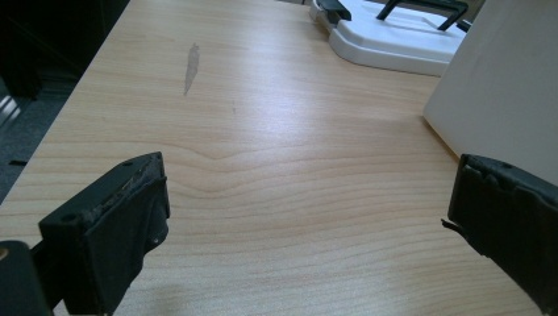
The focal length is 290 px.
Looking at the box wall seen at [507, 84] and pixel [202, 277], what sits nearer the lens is pixel [202, 277].
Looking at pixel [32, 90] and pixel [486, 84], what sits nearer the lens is pixel [486, 84].
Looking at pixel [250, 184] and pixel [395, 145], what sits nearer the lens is pixel [250, 184].
